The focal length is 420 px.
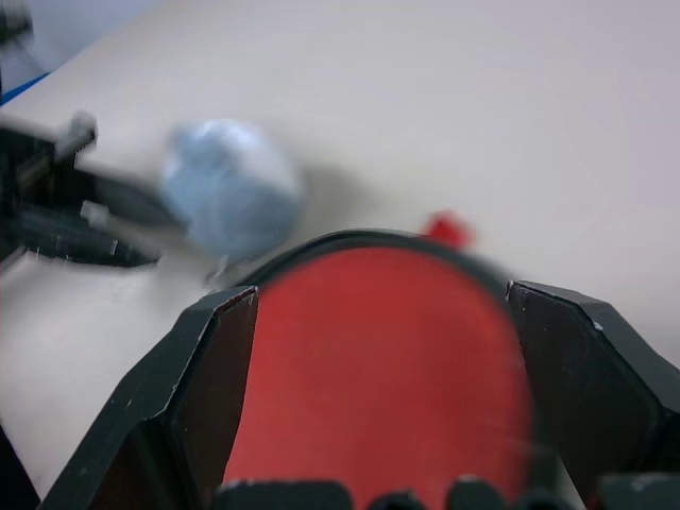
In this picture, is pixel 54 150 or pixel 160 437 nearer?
pixel 160 437

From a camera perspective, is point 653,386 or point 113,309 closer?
point 653,386

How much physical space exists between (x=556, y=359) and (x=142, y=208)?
0.213m

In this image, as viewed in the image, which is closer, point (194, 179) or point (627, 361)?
point (627, 361)

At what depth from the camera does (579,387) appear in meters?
0.071

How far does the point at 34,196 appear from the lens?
205 millimetres

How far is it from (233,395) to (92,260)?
148 mm

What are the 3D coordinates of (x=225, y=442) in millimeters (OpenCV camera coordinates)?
(-20, 34, 75)

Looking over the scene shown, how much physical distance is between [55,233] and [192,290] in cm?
9.5

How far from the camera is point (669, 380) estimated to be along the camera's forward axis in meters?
0.059

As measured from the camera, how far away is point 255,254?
24.0 centimetres

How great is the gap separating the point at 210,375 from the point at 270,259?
0.186 meters

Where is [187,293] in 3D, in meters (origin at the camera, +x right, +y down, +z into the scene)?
(-0.096, 0.025, 0.272)

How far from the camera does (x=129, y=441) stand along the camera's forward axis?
0.183 ft

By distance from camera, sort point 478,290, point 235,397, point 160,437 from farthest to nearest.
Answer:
point 478,290 → point 235,397 → point 160,437

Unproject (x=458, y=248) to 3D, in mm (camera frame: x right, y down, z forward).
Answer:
(67, -4, 226)

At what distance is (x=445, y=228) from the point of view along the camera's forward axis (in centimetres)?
23.4

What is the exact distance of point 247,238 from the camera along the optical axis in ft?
0.745

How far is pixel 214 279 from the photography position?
0.868 ft

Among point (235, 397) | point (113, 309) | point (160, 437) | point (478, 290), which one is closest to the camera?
point (160, 437)

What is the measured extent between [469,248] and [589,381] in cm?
16.0

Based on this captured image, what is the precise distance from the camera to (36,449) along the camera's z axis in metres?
0.244

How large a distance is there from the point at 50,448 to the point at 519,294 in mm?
275
